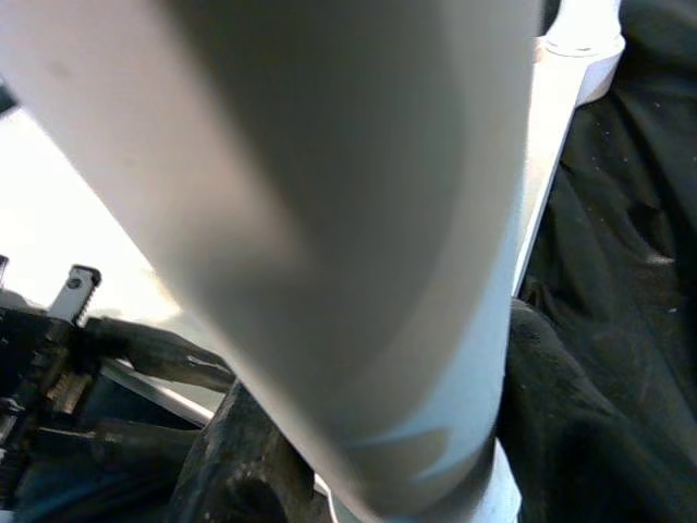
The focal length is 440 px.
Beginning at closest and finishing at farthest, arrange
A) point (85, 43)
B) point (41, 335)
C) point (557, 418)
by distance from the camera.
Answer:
1. point (85, 43)
2. point (557, 418)
3. point (41, 335)

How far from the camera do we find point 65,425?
156 mm

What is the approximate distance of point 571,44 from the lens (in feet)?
1.122

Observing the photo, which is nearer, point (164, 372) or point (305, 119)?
point (305, 119)

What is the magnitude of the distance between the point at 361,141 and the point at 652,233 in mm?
285

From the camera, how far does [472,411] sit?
0.062m

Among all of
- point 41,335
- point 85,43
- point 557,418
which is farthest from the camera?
point 41,335

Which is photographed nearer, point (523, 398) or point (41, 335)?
point (523, 398)

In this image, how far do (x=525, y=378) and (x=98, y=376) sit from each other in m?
0.186

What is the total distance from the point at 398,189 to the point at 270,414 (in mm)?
36

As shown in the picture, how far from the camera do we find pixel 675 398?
20.9 centimetres

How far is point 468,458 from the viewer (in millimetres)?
66

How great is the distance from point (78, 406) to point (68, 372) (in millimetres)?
14

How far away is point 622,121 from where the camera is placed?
32.9 centimetres

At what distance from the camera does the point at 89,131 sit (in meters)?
0.043

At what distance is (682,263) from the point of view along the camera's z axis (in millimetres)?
250

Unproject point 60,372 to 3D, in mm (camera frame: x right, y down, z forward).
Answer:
(-106, 43, 162)

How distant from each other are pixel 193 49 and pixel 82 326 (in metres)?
0.175

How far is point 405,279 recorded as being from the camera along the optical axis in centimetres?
5.4

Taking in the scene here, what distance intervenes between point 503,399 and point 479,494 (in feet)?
0.059

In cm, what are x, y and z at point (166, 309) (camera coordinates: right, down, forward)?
(-9.5, 2.8, 22.8)

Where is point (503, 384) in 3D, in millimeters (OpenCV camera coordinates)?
(23, 19, 66)

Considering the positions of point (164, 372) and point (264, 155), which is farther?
point (164, 372)
